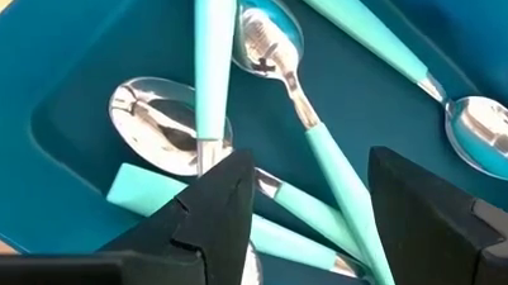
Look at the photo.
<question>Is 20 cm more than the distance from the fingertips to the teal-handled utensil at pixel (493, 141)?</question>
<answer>yep</answer>
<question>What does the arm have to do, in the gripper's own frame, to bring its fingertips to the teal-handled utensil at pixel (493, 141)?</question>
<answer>10.1 cm right, 4.2 cm down, 10.1 cm forward</answer>
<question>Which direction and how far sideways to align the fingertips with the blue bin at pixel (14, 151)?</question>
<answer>12.2 cm left</answer>
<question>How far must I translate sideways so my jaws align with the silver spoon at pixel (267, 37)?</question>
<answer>1.7 cm left</answer>
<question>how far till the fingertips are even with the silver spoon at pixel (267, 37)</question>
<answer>around 9.7 cm</answer>
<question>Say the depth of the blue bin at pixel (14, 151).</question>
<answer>around 17.1 cm</answer>
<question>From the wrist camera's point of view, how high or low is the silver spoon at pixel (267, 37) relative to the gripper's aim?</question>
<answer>1.5 cm up</answer>
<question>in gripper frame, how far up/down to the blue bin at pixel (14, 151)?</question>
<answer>2.4 cm down</answer>
